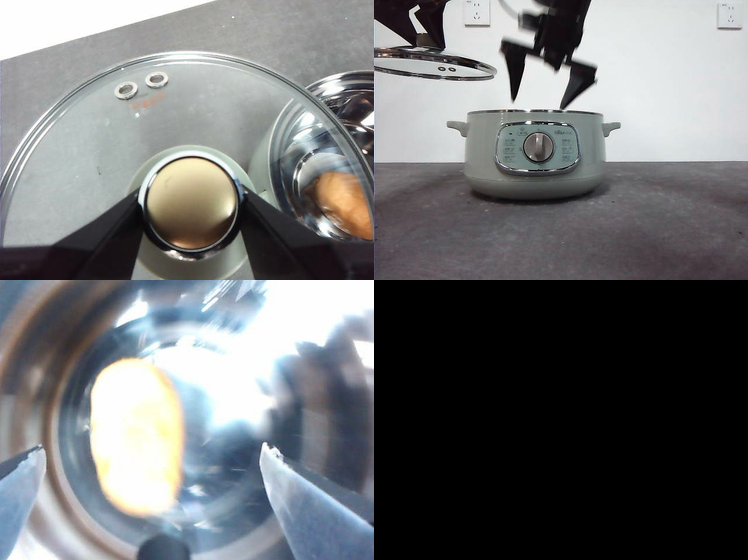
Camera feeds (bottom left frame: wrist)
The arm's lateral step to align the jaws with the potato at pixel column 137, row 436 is 1.3 centimetres left.
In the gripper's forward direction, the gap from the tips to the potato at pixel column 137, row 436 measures 4.6 centimetres.
